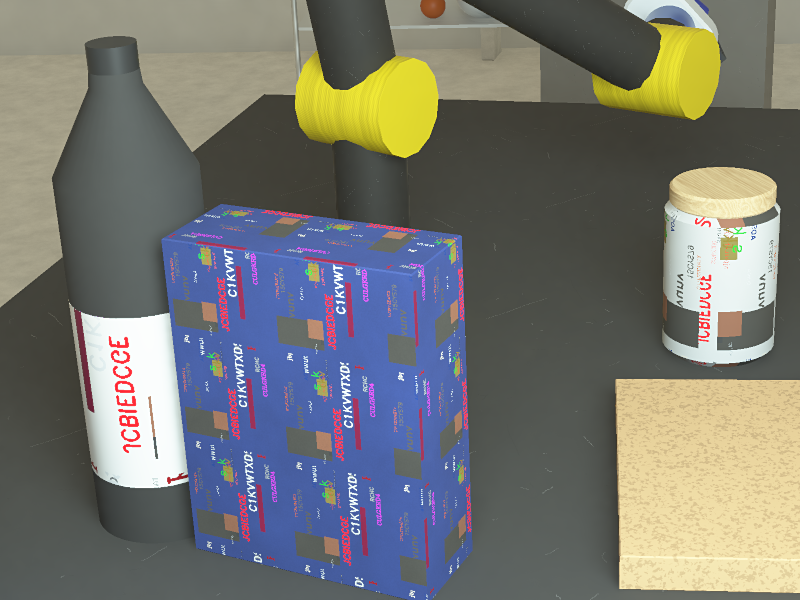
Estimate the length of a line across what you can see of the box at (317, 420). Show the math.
Actual size ~ 21.7 cm
Edge pixels: (310, 216), (323, 578)
Size in the image = sqrt((323 - 310)**2 + (578 - 216)**2) = 362 px
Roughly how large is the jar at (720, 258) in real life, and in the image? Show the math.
Actual size ~ 15.0 cm
Edge pixels: (719, 366), (722, 167)
Size in the image = sqrt((722 - 719)**2 + (366 - 167)**2) = 199 px
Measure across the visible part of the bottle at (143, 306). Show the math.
Actual size ~ 31.5 cm
Edge pixels: (107, 37), (176, 540)
Size in the image = sqrt((176 - 107)**2 + (540 - 37)**2) = 508 px
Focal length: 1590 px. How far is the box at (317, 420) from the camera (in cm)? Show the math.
Distance = focal length * actual size / size in the image = 1590 * 21.7 / 362 = 95.3 cm
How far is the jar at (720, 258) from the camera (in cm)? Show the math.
Distance = focal length * actual size / size in the image = 1590 * 15.0 / 199 = 119.8 cm
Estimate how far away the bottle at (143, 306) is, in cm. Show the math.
Distance = focal length * actual size / size in the image = 1590 * 31.5 / 508 = 98.6 cm
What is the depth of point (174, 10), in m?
4.76
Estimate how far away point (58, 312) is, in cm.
135.5
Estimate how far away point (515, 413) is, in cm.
114.2
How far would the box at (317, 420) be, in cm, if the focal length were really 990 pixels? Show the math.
Distance = focal length * actual size / size in the image = 990 * 21.7 / 362 = 59.3 cm
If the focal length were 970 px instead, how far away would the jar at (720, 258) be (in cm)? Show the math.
Distance = focal length * actual size / size in the image = 970 * 15.0 / 199 = 73.1 cm
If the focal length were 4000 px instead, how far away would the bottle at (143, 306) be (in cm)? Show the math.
Distance = focal length * actual size / size in the image = 4000 * 31.5 / 508 = 248.0 cm
